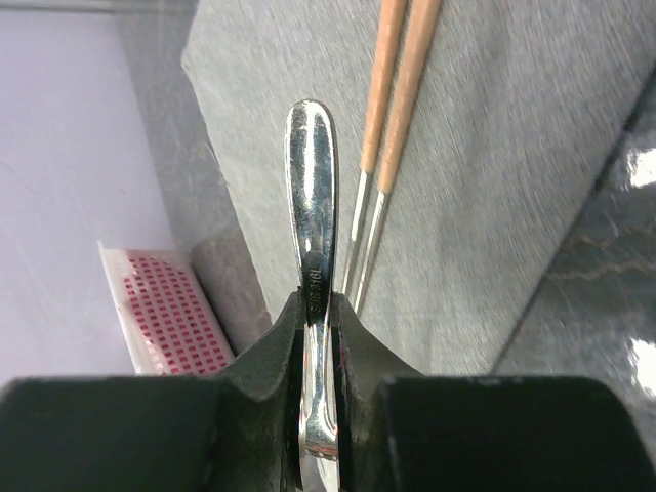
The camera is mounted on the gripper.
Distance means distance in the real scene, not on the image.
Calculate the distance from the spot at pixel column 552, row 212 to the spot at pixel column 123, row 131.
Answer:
Around 27.0 inches.
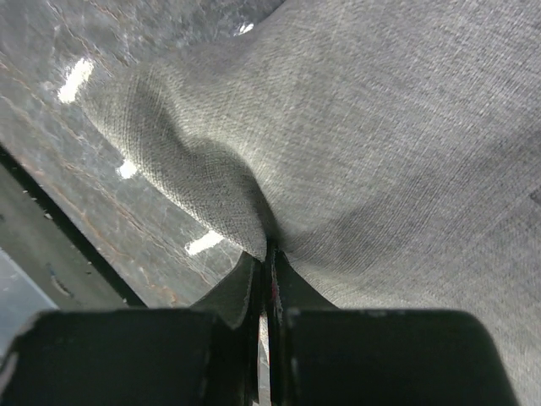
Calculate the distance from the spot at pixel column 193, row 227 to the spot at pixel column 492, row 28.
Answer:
Around 6.3 inches.
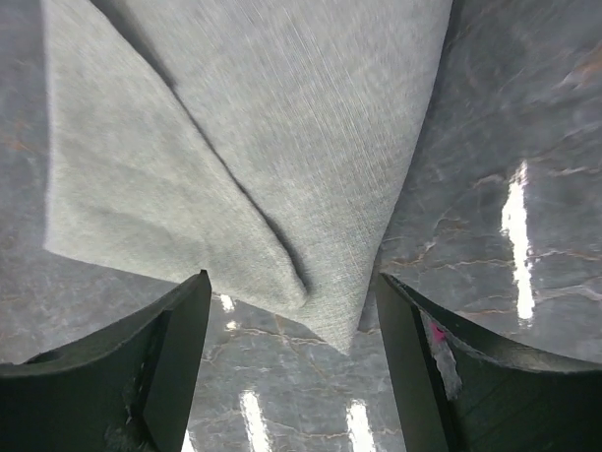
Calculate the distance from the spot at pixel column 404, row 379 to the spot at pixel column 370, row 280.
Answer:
Around 3.9 inches.
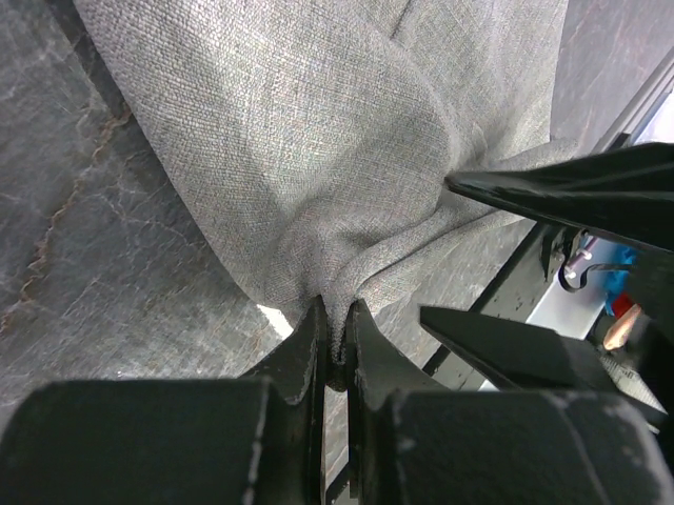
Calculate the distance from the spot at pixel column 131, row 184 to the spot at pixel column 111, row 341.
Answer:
Around 1.9 inches.
